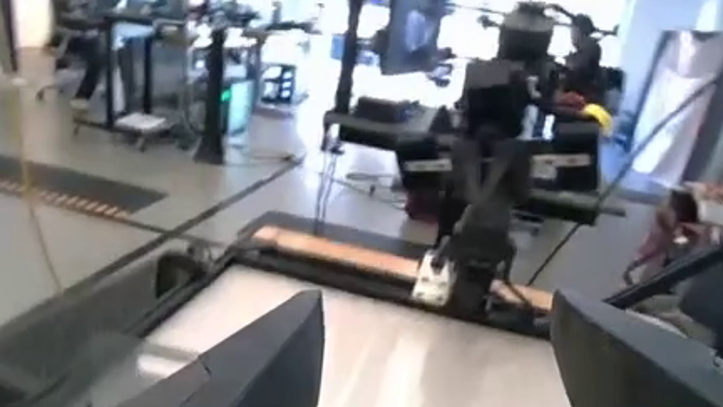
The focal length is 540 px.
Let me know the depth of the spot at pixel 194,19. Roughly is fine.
450 cm

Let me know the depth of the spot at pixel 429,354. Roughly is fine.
68 cm

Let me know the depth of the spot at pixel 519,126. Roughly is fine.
49 cm

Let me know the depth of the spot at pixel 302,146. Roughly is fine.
501 cm

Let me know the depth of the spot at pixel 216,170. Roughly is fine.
433 cm

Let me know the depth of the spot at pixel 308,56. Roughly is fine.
500 cm

